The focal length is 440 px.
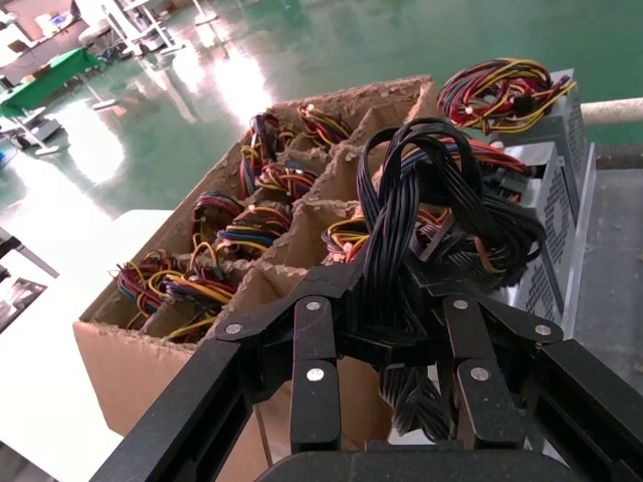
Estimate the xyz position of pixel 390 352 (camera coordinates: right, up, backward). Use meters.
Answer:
(0.019, -0.030, -0.117)

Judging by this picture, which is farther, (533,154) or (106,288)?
(106,288)

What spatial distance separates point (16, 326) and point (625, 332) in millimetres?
1249

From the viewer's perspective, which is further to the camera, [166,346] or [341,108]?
[341,108]

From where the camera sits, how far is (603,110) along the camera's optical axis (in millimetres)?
499

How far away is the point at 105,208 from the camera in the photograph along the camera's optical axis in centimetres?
369.9

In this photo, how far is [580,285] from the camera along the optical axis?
0.434 meters

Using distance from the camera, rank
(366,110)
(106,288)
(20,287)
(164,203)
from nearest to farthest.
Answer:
(106,288)
(366,110)
(20,287)
(164,203)

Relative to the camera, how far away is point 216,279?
44.2cm

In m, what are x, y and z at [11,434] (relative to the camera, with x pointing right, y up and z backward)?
(-0.556, -0.349, -0.828)

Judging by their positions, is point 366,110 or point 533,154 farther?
point 366,110

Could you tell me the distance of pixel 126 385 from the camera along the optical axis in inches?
16.71

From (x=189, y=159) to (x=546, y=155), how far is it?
360.0 centimetres

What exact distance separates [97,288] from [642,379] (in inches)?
42.84

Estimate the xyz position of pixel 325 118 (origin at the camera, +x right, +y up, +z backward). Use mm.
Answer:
(5, 148, -534)

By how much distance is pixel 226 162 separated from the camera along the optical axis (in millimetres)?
599

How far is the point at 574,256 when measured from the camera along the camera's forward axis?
44.3 centimetres

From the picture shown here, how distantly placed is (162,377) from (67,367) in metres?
0.647

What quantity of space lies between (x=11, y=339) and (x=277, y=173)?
93.1cm

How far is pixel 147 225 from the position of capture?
120.0cm

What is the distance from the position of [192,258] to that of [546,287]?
34.3cm

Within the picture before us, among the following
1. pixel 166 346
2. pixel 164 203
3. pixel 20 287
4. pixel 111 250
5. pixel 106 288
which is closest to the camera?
pixel 166 346

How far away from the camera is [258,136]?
591 millimetres
